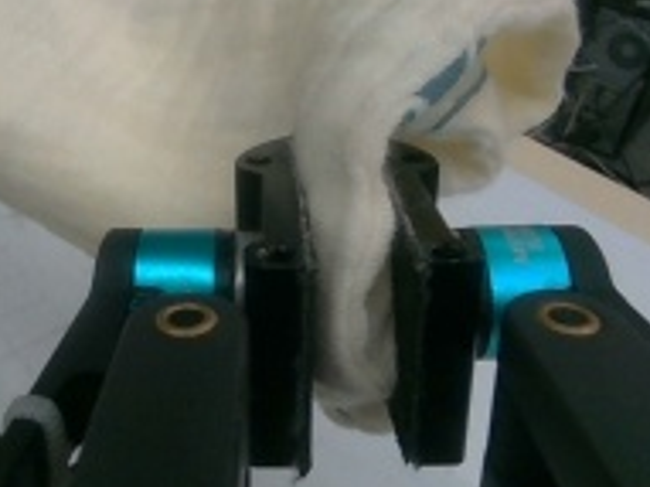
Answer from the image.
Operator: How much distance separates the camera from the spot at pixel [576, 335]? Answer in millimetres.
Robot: 69
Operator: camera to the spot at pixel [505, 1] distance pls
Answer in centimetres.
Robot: 10.5
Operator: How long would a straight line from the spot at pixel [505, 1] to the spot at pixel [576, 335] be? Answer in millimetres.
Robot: 56
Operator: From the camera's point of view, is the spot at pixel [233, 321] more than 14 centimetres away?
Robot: no
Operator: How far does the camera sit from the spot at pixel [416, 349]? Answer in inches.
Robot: 3.2
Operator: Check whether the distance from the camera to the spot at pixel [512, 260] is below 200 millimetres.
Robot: yes
